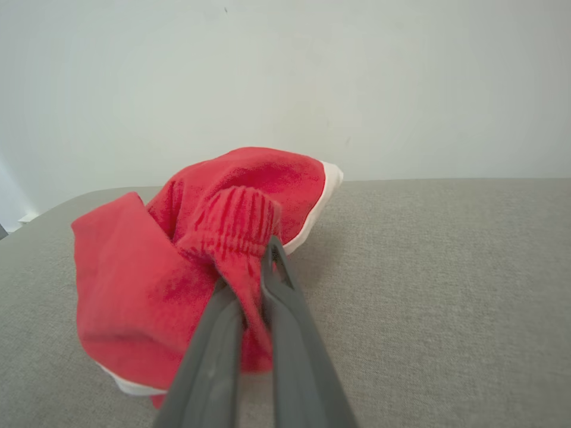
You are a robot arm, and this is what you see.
how far is the point at [442, 200] from the point at [310, 21] in real life
In centimeters, please. Roughly is fine.
Answer: 36
What distance separates the point at [258, 18] from the camera, in centimeters? Roughly is fine.
Answer: 50
Say whether the point at [54, 187] is located less than 38cm from the camera that shot this. Yes or no?
Answer: No.
What depth would a depth sensor at the camera report for the point at [520, 54], in centimeters? Roughly is fine.
Answer: 43
what's the real distance the point at [258, 18] to the point at [447, 372]
In centimeters, please. Roughly is fine.
Answer: 55
